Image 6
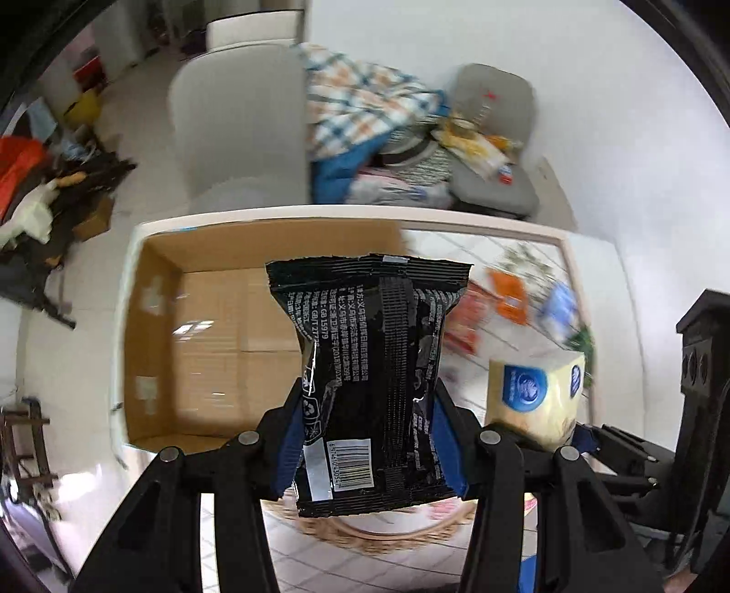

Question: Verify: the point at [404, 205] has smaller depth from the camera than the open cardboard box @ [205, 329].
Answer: no

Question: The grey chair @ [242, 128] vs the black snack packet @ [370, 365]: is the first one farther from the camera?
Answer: yes

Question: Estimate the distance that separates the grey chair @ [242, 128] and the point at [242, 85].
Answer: The segment joining the grey chair @ [242, 128] and the point at [242, 85] has a length of 12.5 centimetres.

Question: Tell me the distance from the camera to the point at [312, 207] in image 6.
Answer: The estimated depth of the point at [312, 207] in image 6 from the camera is 41.5 centimetres.

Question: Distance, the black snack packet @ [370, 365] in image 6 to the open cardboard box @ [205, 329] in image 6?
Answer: The 3D distance between the black snack packet @ [370, 365] in image 6 and the open cardboard box @ [205, 329] in image 6 comes to 31.9 centimetres.

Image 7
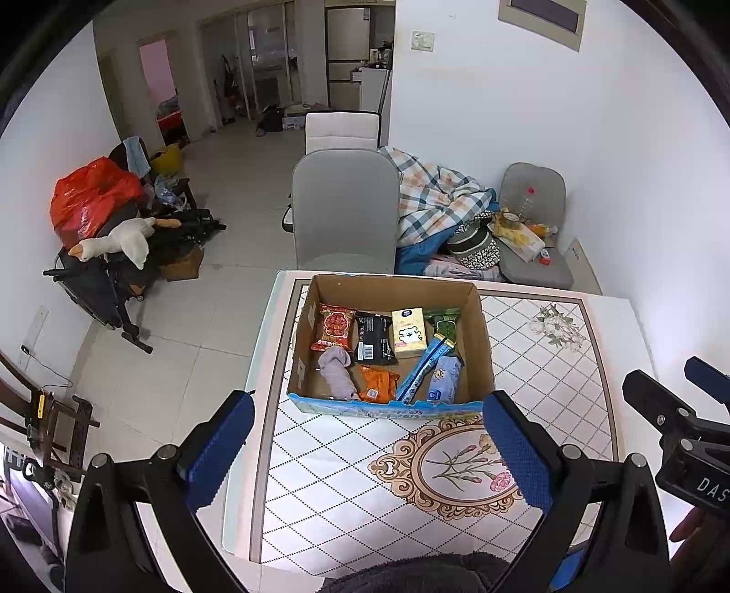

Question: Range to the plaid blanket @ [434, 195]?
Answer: From the lens, the plaid blanket @ [434, 195] is about 109.4 centimetres away.

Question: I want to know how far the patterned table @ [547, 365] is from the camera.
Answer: The patterned table @ [547, 365] sits 54.0 centimetres from the camera.

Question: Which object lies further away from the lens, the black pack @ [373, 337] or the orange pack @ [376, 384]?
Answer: Between the black pack @ [373, 337] and the orange pack @ [376, 384], the more distant from the lens is the black pack.

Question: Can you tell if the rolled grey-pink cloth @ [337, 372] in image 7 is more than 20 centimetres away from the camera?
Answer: yes

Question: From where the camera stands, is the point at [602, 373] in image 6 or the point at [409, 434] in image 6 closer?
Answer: Of the point at [602, 373] in image 6 and the point at [409, 434] in image 6, the one in front from the camera's view is the point at [409, 434] in image 6.

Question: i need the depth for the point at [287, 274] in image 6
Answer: Along the camera's viewing axis, the point at [287, 274] in image 6 is 10.2 centimetres out.

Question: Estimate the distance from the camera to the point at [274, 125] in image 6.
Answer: The point at [274, 125] in image 6 lies at roughly 57.5 centimetres from the camera.

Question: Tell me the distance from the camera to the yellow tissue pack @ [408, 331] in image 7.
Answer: From the lens, the yellow tissue pack @ [408, 331] in image 7 is about 53.1 centimetres away.

